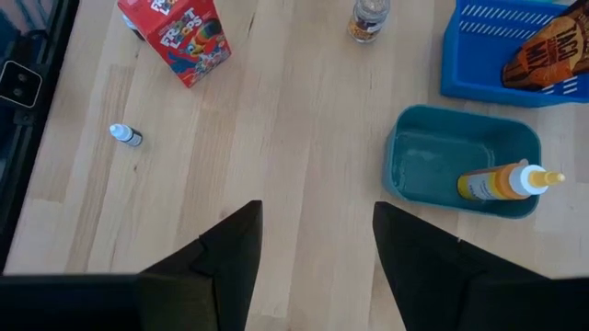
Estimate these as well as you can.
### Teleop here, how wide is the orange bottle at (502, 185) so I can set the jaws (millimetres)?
34 mm

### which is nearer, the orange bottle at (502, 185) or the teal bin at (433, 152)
the orange bottle

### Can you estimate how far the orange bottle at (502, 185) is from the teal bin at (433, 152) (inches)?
3.6 in

